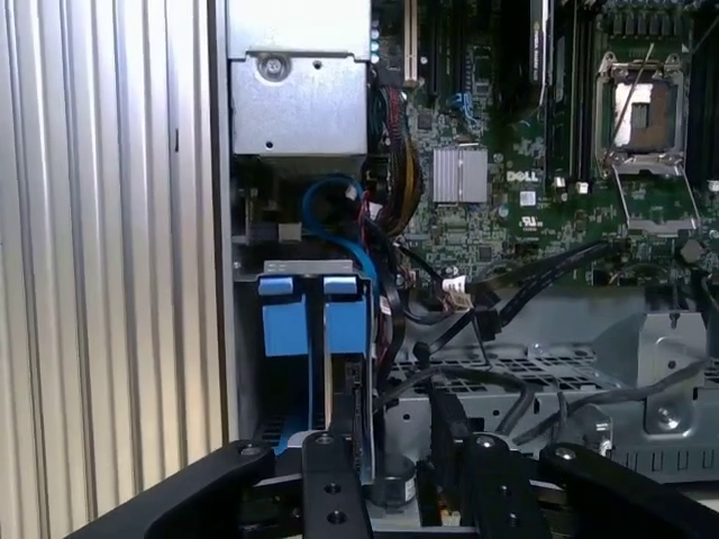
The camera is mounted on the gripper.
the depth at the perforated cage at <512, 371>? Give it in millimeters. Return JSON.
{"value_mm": 349}
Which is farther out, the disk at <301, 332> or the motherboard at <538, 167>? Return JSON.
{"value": "motherboard"}
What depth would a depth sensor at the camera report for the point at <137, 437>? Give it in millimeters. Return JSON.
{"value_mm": 377}
